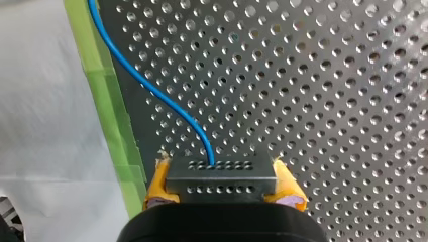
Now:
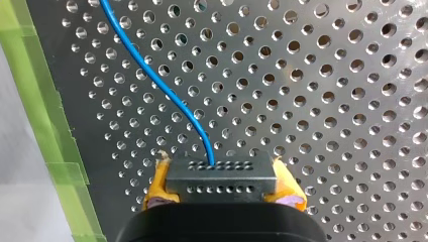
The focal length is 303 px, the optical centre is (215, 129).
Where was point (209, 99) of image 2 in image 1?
[240, 122]
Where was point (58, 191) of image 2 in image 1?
[121, 186]
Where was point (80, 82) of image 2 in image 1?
[145, 108]
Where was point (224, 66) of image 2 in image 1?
[252, 100]
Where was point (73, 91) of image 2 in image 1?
[139, 114]
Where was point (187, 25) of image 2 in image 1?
[226, 71]
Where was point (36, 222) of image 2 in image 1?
[102, 210]
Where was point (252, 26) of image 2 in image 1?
[274, 74]
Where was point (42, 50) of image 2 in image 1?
[119, 85]
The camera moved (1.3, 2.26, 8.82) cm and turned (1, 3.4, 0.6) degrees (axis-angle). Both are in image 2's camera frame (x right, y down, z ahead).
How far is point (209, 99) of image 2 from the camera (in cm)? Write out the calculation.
Match in image 1: (240, 122)
Lens distortion: small
Corrected for the turn = (240, 122) rotated by (-1, -3.4, -0.6) degrees = (222, 127)
Shift in y = 127 - 99 = 28 px
Pixels from centre = 127 - 129 = -2 px
Depth = (focal length * move down - pixels from centre * move ahead) / shift = (303 * 2.26 - (-2) * 8.82) / 28 = (684.78 - (-17.64)) / 28 = 702.42 / 28 = 25.1 cm
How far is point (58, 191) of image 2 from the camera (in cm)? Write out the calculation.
Match in image 1: (121, 186)
Lens distortion: small
Corrected for the turn = (121, 186) rotated by (-1, -3.4, -0.6) degrees = (101, 194)
Shift in x = 101 - 58 = 43 px
Pixels from centre = 101 - 215 = -114 px
Depth = (focal length * move right - pixels from centre * move ahead) / shift = (303 * 1.3 - (-114) * 8.82) / 43 = (393.9 - (-1005.48)) / 43 = 1399.38 / 43 = 32.5 cm
